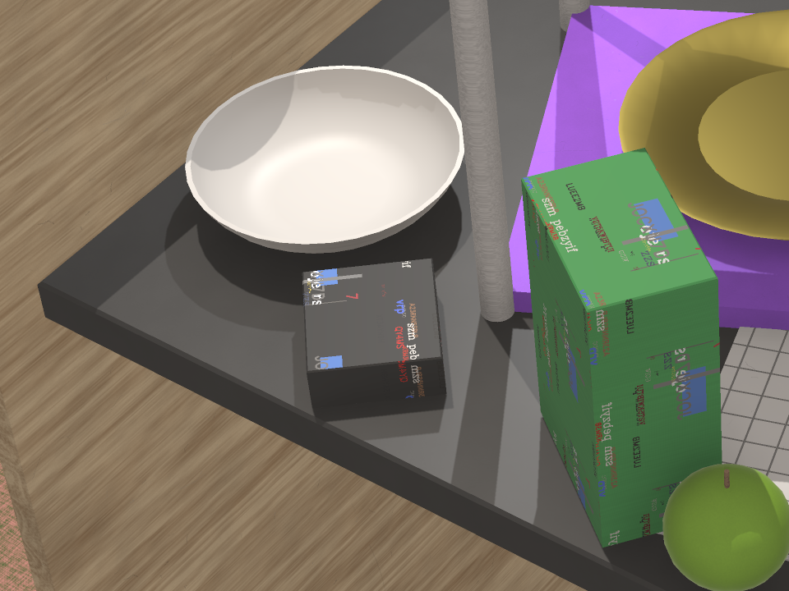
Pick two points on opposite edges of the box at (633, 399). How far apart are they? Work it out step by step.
Real size ≈ 18.6 cm
Endpoints: (613, 155), (645, 535)
Size in pixels = sqrt((645 - 613)^2 + (535 - 155)^2) = 381 px
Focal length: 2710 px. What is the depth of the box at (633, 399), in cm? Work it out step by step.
Depth = focal length * real size / size in pixels = 2710 * 18.6 / 381 = 132.3 cm
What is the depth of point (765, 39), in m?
1.56
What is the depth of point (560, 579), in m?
2.28
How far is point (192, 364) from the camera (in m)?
1.45
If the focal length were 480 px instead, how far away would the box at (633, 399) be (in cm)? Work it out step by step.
Depth = focal length * real size / size in pixels = 480 * 18.6 / 381 = 23.4 cm
